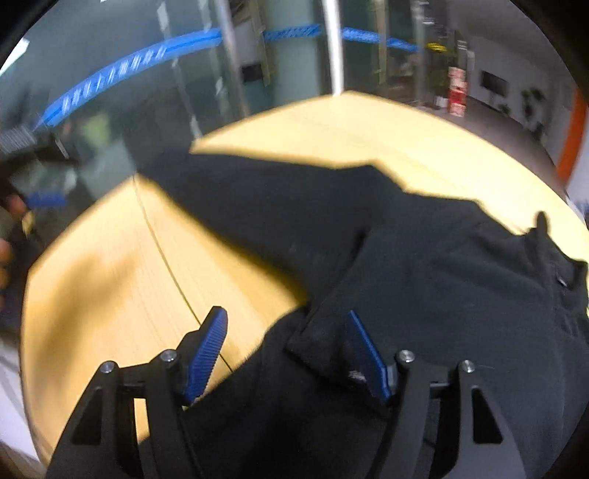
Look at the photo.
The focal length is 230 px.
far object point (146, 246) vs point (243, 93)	point (243, 93)
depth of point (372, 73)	2.1m
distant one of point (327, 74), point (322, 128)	point (327, 74)
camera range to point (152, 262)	0.3m
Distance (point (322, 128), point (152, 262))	0.5m
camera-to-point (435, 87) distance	3.2m
